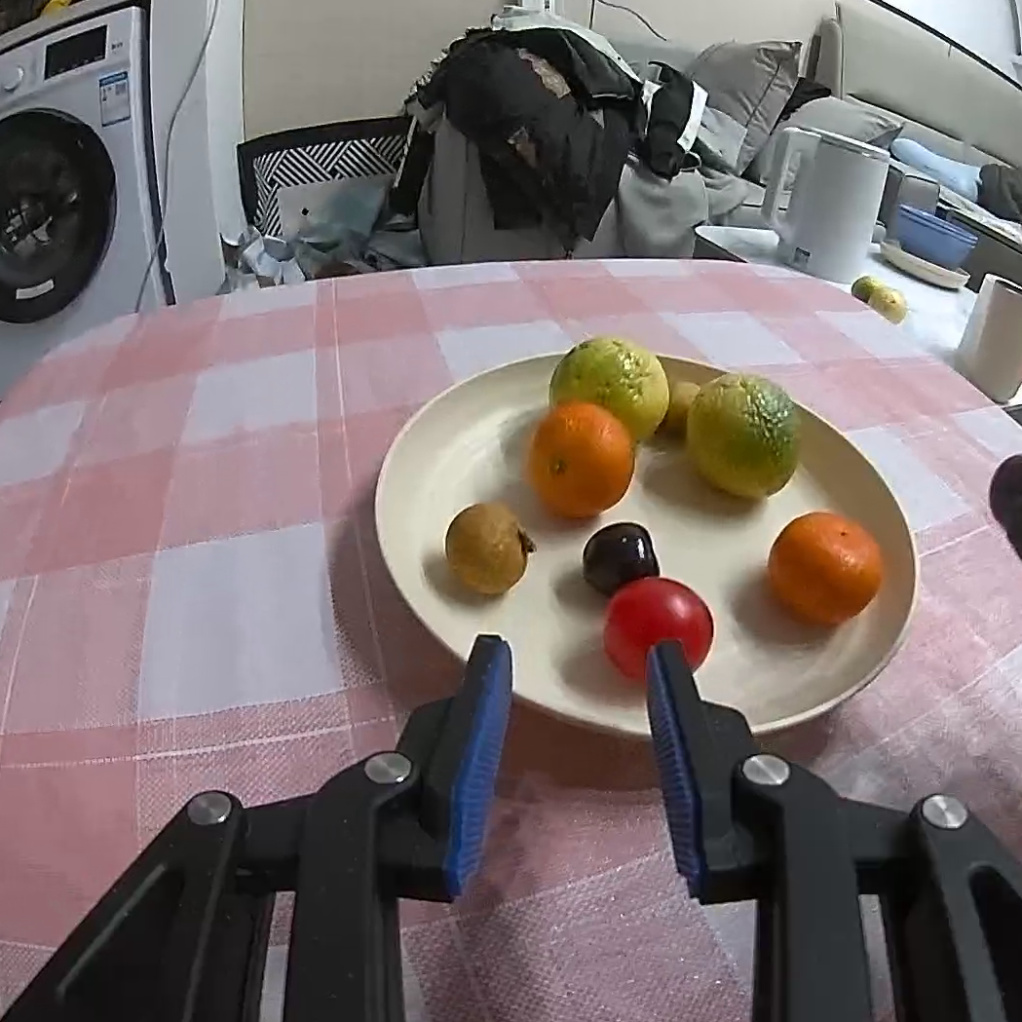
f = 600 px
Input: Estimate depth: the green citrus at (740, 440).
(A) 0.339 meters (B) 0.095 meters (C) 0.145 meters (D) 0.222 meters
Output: D
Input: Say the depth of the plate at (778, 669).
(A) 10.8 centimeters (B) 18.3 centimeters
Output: B
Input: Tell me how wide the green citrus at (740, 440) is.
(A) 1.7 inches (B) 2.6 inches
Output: A
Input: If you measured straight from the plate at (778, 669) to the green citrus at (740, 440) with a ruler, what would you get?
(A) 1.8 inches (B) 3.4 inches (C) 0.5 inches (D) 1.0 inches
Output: B
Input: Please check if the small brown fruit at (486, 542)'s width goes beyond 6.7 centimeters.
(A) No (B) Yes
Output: A
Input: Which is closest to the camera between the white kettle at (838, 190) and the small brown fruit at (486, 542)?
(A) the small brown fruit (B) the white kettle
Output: A
